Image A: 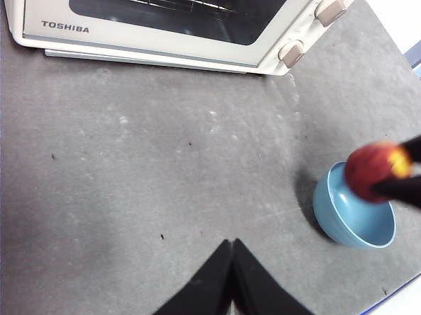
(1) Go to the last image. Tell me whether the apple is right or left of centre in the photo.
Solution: Right
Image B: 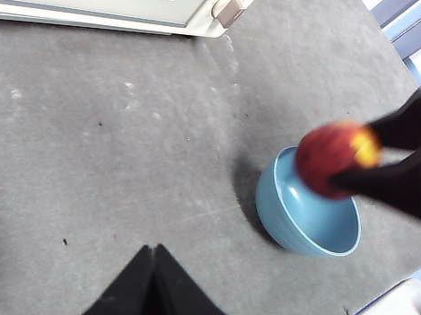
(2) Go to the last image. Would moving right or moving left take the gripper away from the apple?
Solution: Left
